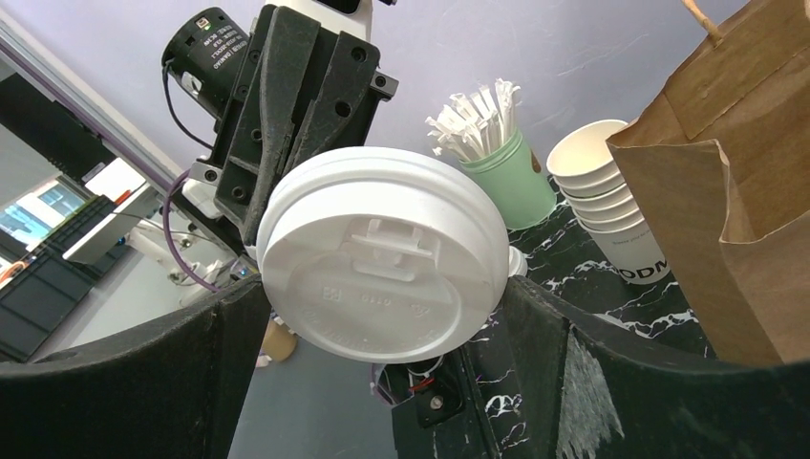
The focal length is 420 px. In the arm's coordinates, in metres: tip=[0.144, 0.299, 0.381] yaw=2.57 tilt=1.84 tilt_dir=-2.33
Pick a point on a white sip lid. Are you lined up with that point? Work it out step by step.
White sip lid: pixel (383, 241)
Going straight down, the gripper lands at: (383, 282)
Offset right in the image ≈ 0.017 m
Offset up in the image ≈ -0.017 m (measured parallel to the ground, though from here the point appears above the landing spot)
Image right, in the arm's axes = (cos(yaw), sin(yaw)) = (cos(2.57), sin(2.57)) = (-0.841, 0.541)
Image up, in the arm's axes = (-sin(yaw), cos(yaw)) = (-0.541, -0.841)
Move = offset right × image right + offset up × image up = 0.017 × (-0.841, 0.541) + (-0.017) × (-0.541, -0.841) = (-0.005, 0.023) m
Target = tip + move = (0.144, 0.299) + (-0.005, 0.023) = (0.139, 0.322) m
Length of the move = √((-0.005)² + 0.023²) = 0.024 m
Lined up (within 0.02 m)? 0.024 ≥ 0.02, so no
